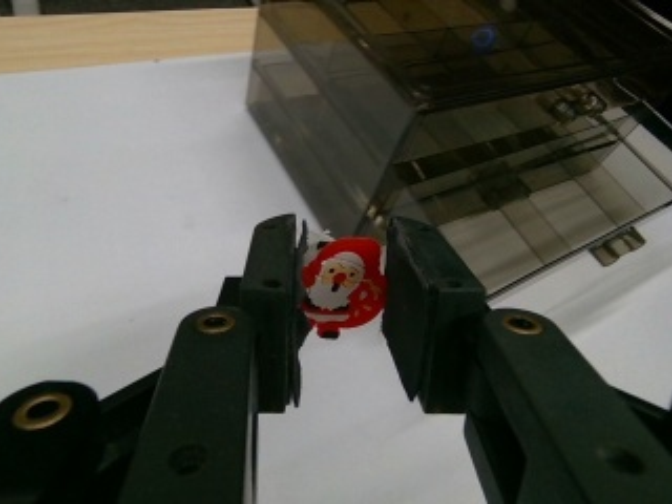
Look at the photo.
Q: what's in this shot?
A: A black two-jaw gripper holds a small red Santa figure over a white surface, with a tinted clear plastic case with compartments behind it.
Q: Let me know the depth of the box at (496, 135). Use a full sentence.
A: The box at (496, 135) has a depth from the camera of 9 in.
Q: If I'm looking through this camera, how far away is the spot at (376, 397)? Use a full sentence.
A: The spot at (376, 397) sits 8 in from the camera.
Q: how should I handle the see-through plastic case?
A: Gently, avoid knocking or scratching it
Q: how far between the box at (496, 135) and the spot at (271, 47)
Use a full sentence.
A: The box at (496, 135) and the spot at (271, 47) sit about 5 in from each other.
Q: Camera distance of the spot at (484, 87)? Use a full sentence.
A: From where the picture was taken, the spot at (484, 87) is about 8 in away.
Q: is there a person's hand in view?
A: No, no hand visible
